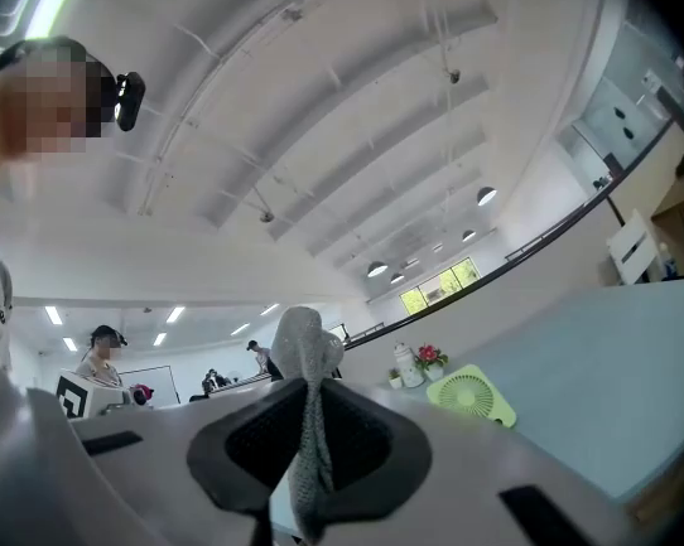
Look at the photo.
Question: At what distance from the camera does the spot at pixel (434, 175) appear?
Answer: 433.9 cm

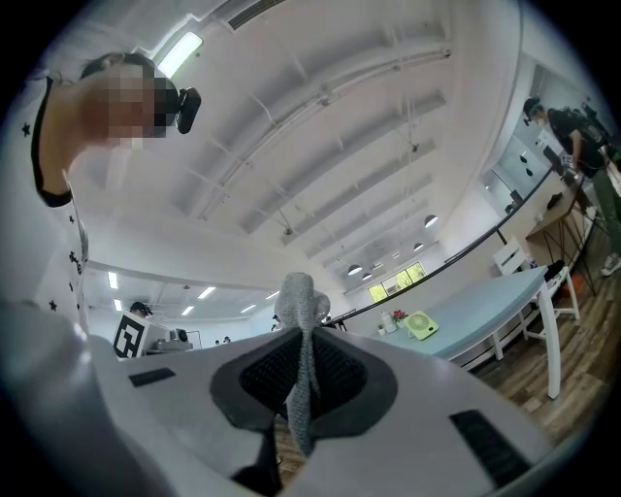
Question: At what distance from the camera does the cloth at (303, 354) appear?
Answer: 9.1 cm

